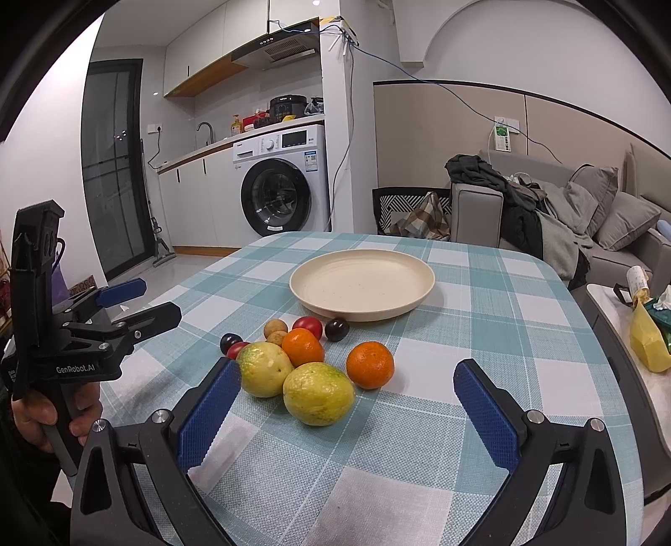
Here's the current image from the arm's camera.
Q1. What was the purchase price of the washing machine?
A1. Cannot be determined from the photo.

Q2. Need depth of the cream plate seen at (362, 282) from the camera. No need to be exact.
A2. 395 mm

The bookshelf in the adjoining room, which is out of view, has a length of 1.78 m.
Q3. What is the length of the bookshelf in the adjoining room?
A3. The bookshelf in the adjoining room is 1.78 m long.

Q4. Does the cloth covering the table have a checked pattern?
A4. Yes, the cloth covering the table has a checked pattern.

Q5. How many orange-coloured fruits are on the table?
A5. Two orange fruits.

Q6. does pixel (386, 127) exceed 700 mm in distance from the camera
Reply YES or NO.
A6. YES

